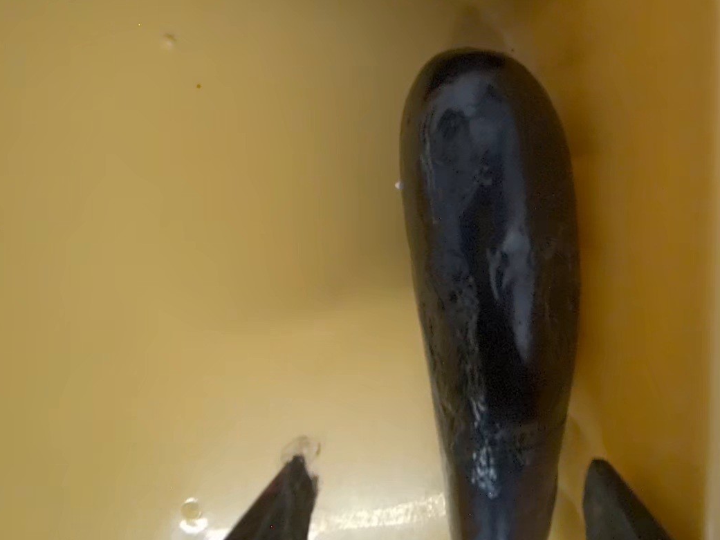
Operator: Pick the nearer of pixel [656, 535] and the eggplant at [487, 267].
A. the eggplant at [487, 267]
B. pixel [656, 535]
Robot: B
